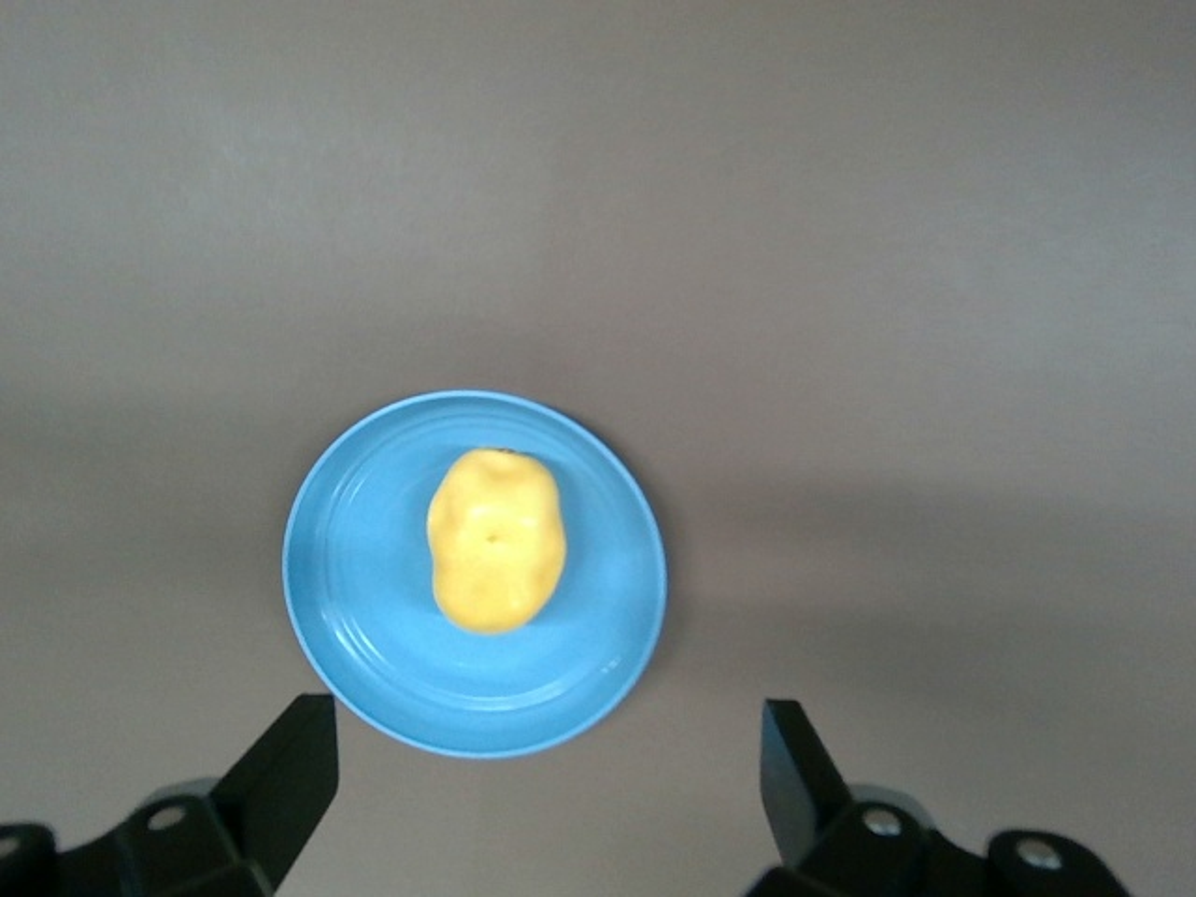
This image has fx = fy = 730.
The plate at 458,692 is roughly 7.9 inches across.
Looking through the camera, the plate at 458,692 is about 15.8 inches away.
